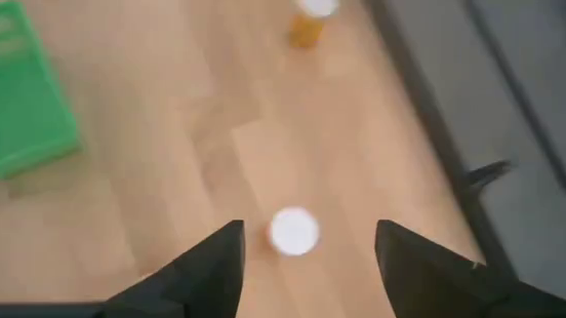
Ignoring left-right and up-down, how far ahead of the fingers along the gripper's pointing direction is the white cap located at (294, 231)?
0.176 meters.

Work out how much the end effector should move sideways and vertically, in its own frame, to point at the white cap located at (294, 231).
Right: 0.009 meters and down: 0.093 meters.

